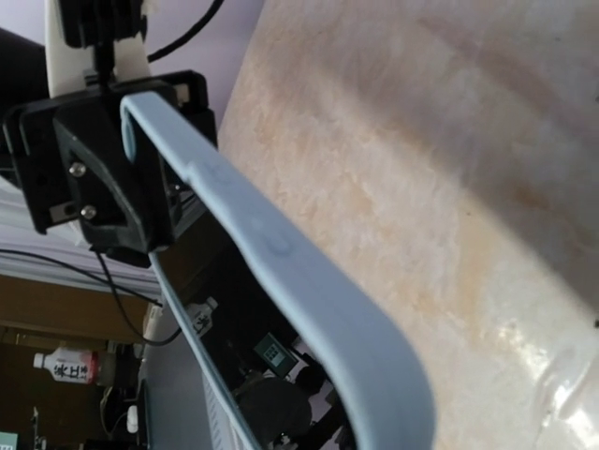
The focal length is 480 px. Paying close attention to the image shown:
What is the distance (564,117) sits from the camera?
0.167 meters

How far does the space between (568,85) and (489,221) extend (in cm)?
6.5

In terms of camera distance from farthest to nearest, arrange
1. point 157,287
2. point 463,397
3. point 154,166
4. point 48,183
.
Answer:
point 157,287 → point 48,183 → point 463,397 → point 154,166

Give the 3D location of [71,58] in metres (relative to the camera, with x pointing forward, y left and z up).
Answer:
(0.210, 0.107, 0.080)

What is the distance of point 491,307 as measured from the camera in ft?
0.609

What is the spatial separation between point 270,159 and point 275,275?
396mm

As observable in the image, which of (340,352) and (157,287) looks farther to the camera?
(157,287)

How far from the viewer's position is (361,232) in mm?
290

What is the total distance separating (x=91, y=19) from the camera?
18.1 cm

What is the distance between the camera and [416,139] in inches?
10.04

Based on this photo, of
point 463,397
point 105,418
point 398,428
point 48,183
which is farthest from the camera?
point 105,418

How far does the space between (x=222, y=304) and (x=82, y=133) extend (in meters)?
0.093

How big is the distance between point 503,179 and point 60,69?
210 mm

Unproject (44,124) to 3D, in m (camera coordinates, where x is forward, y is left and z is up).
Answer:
(0.196, 0.112, 0.045)

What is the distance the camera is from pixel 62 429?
14.695 feet

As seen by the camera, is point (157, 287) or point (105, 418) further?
point (105, 418)

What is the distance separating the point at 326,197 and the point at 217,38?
0.437 m

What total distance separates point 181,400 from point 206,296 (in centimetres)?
51.0

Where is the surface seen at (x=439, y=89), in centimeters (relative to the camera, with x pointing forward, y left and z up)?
(24.3, -7.7, 7.2)

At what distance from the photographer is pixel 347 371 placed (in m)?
0.064

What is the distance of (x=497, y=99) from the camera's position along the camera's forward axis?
20.2 cm

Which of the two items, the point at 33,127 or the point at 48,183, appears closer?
the point at 33,127

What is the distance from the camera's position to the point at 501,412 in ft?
0.556
